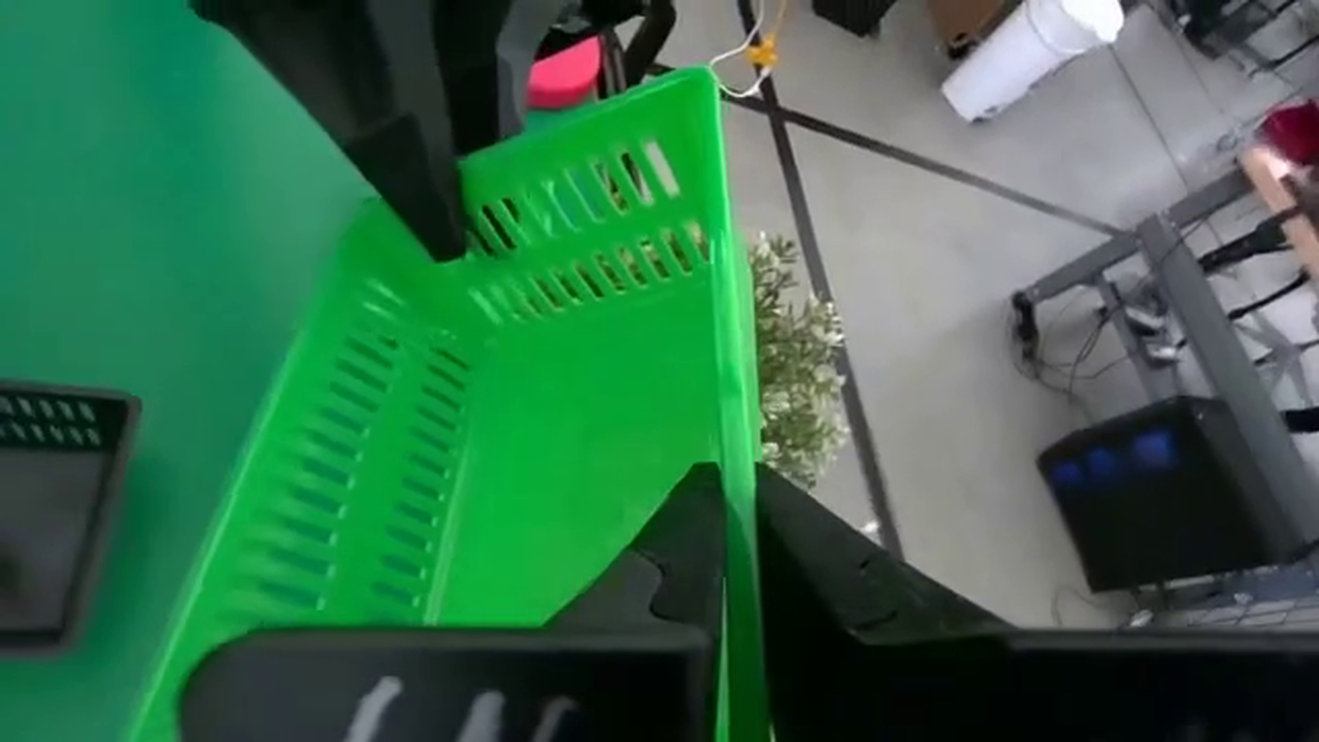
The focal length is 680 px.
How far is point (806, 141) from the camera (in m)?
2.31
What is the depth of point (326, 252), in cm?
43.5
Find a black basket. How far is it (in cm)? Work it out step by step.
Pixel: (66, 425)
Endpoints: (70, 388), (70, 644)
Apparent span = 644 - 388 = 256 px
True span ~ 10.9 cm
Distance from the camera = focal length * true span / apparent span = 680 * 10.9 / 256 = 29.0 cm
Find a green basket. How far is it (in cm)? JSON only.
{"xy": [516, 382], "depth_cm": 19.6}
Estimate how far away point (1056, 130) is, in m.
3.48
